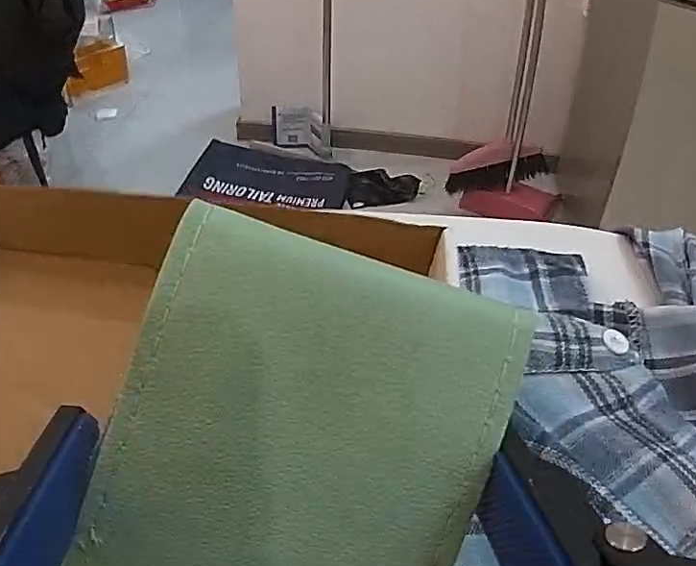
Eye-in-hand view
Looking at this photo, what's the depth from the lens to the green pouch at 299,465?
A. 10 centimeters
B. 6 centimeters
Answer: A
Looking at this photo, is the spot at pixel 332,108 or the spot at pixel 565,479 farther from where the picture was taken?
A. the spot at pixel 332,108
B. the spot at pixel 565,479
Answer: A
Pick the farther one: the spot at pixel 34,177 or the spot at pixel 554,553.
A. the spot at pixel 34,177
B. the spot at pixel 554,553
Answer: A
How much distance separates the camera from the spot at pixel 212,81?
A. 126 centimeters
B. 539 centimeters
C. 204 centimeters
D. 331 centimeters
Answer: C
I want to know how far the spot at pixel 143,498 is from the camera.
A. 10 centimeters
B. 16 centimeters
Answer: A
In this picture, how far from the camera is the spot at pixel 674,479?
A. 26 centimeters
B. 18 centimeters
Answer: B
